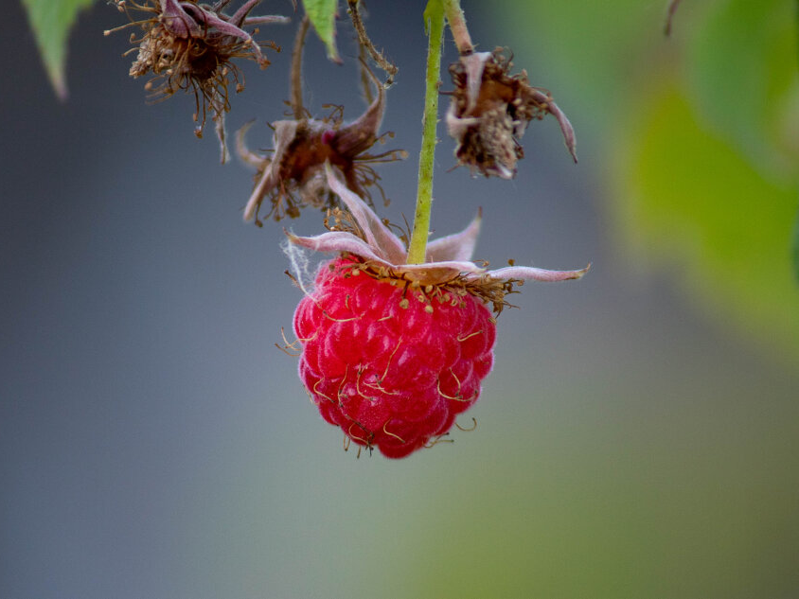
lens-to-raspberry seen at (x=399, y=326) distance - 13.5 centimetres.
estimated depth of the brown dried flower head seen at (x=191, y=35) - 12.5 centimetres.
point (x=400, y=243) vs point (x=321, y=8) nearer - Point (x=321, y=8).
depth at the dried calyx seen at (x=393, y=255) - 13.7 centimetres.
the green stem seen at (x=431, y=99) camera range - 12.3 centimetres.
